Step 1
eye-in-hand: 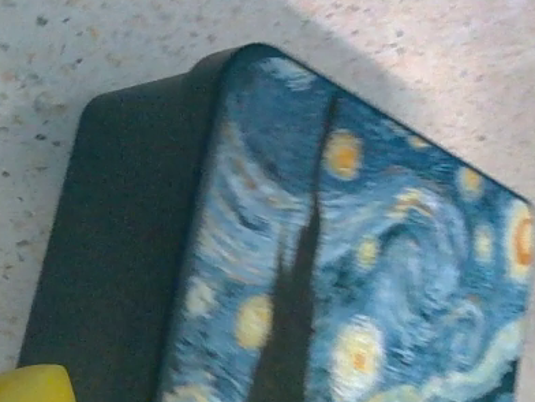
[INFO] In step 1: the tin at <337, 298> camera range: 13.4 cm
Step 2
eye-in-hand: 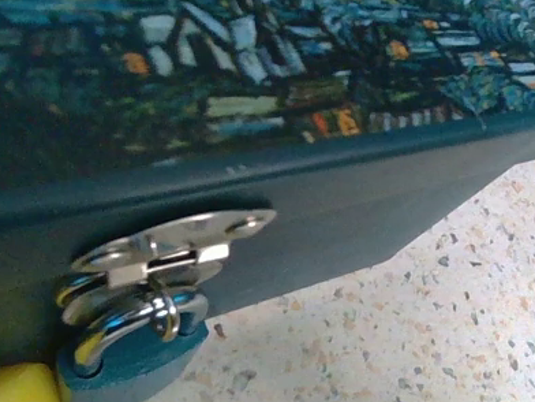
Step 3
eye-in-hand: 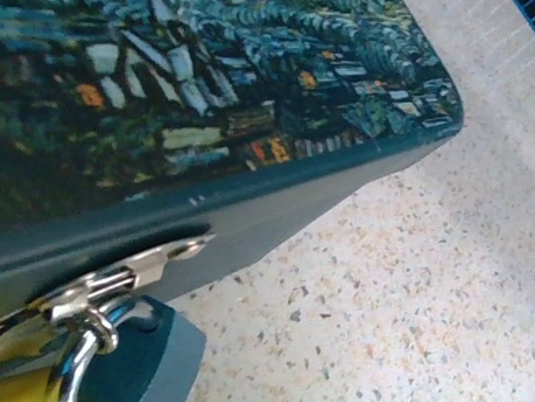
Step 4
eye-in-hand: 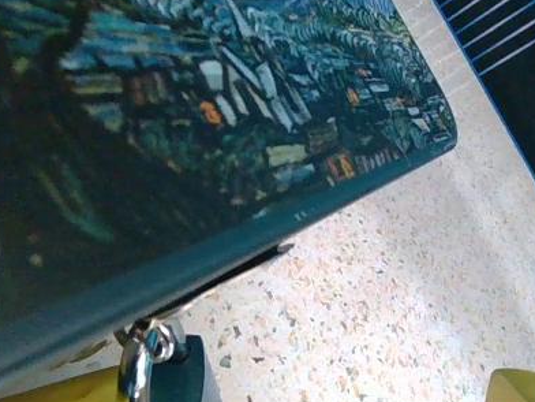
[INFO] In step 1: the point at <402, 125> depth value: 15.1 cm
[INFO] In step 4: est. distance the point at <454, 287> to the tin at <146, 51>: 24.2 cm
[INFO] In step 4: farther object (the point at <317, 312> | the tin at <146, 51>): the point at <317, 312>
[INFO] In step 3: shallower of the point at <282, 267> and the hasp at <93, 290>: the hasp at <93, 290>
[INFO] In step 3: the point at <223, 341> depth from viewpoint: 13.9 cm
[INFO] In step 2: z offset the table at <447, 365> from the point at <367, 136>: 7.6 cm
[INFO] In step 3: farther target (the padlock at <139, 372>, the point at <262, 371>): the point at <262, 371>
